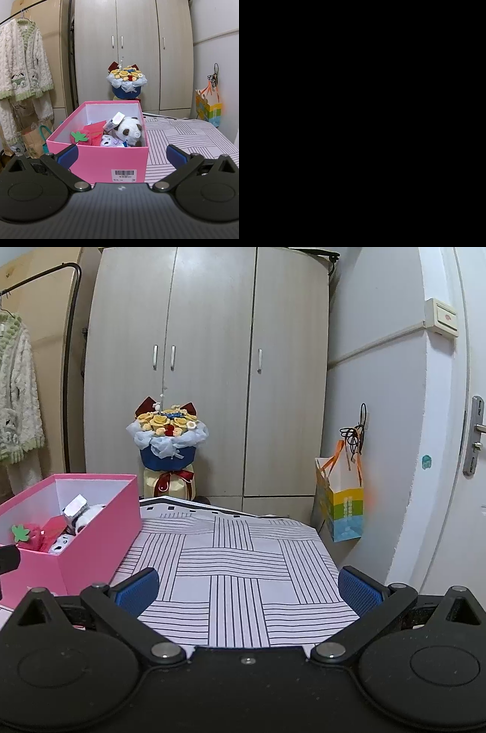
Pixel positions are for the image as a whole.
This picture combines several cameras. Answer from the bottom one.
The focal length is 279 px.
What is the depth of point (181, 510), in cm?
66.1
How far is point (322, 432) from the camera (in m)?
1.260
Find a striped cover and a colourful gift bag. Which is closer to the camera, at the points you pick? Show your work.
Striped cover: at (247, 565), depth ≈ 45.9 cm
Colourful gift bag: at (342, 505), depth ≈ 83.1 cm
Compare the depths: 45.9 < 83.1
Answer: striped cover
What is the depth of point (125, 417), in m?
1.038
